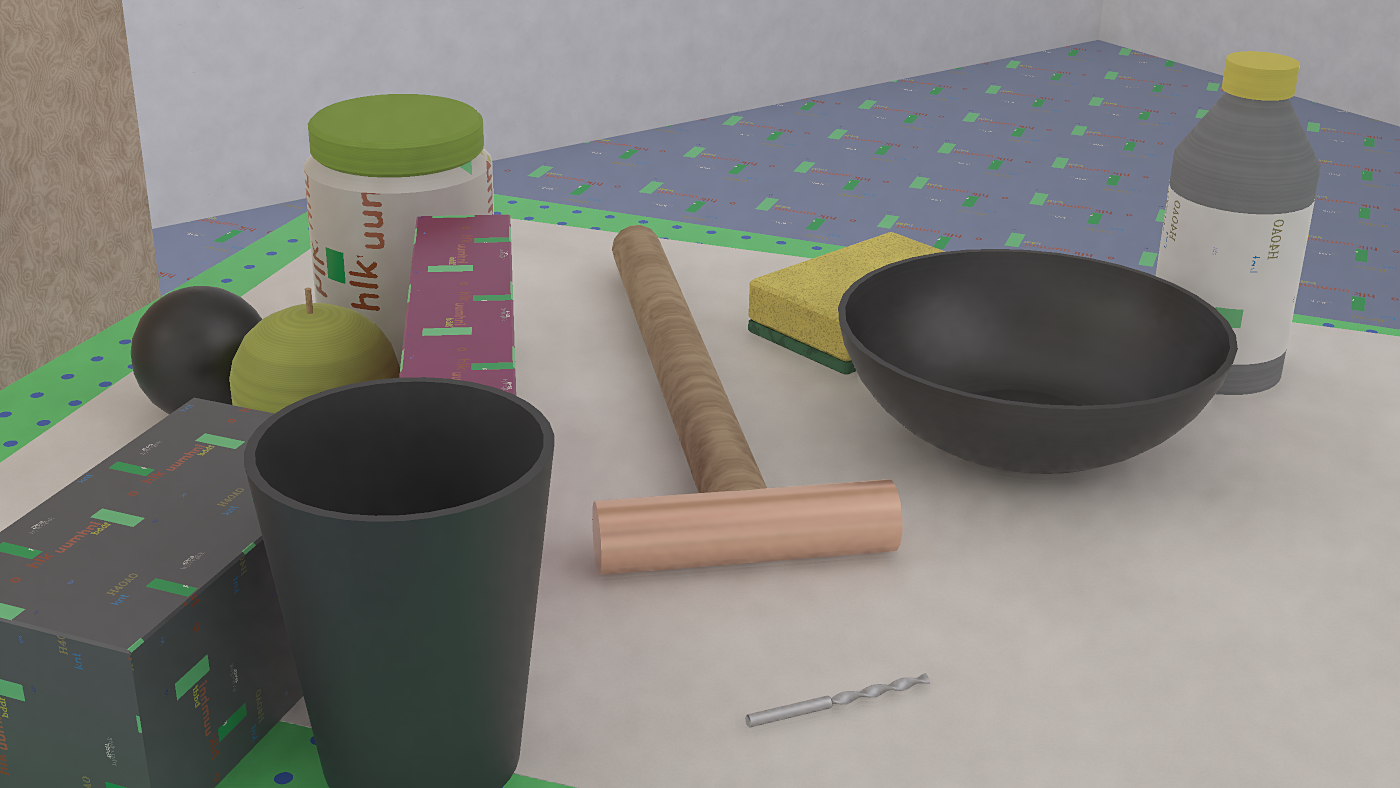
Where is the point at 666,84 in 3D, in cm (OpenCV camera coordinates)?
(-7.9, -73.3, 403.5)

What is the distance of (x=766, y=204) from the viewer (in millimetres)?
3602

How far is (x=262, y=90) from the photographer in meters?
3.439

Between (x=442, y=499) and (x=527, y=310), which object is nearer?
(x=442, y=499)

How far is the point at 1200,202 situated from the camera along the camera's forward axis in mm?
729

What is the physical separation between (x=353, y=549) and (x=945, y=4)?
424.2cm

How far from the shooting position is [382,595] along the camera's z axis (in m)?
0.448

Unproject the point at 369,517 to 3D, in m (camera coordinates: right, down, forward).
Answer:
(-0.085, 0.032, 0.437)

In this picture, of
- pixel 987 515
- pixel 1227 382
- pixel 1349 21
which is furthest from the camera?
pixel 1349 21

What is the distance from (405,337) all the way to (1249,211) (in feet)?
1.200

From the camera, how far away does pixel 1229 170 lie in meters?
0.717

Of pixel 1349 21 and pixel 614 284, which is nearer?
pixel 614 284

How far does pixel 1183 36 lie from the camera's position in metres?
4.647

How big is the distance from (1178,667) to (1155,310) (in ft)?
0.715

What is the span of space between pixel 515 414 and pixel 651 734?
0.371ft

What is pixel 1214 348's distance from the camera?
0.701m

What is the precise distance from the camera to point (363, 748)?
1.579 feet
